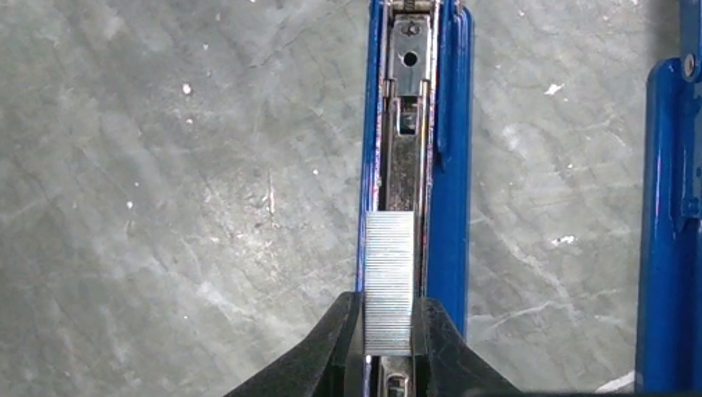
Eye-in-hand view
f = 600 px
closer one? point (x=454, y=336) / point (x=29, y=319)
point (x=454, y=336)

What's the as-the-crow-flies distance from point (x=454, y=336) to point (x=210, y=157) in cm? Round it. Just the number.
13

If you stretched a string from point (x=29, y=319) straight to point (x=120, y=362), how long would it be in cm? Round it. Just the number.
4

For this image, determine the depth of point (x=168, y=229). Give it in cm. Round it. Just the number.
21

Could you check if point (x=450, y=190) is closer to the camera than 9 cm?
nope

How far back from the lens is point (x=489, y=249) in cm? Round it. Just the number.
19

